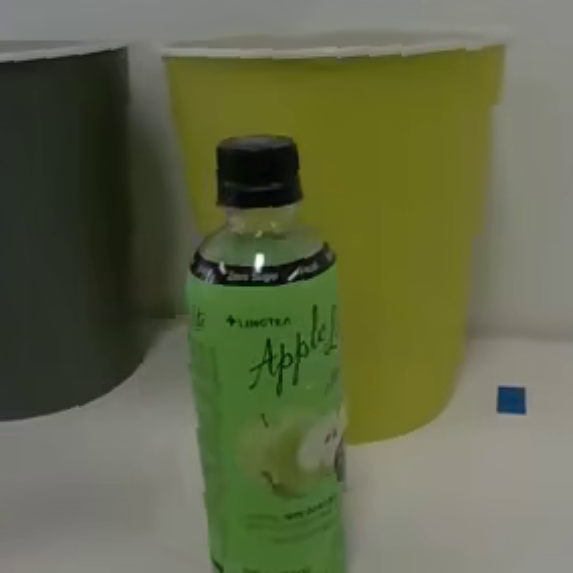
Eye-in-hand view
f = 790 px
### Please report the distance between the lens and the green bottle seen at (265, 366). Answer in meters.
0.294 meters.

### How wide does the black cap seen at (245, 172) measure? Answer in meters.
0.029 meters.

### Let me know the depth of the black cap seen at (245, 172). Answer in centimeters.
28.0 centimeters.

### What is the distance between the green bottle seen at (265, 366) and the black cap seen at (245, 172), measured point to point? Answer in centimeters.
7.0 centimeters.

